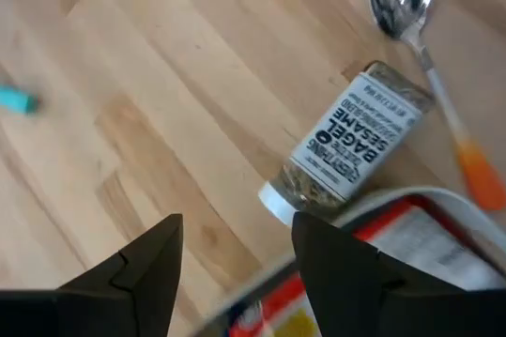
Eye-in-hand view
A gripper heading camera-left to come level with the spice jar halts here. Which error is this, overshot or stopped short? Answer in JSON.
=> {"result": "overshot"}
In the camera image, does the spice jar fail to be on the gripper's left? Answer in JSON.
=> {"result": "yes"}
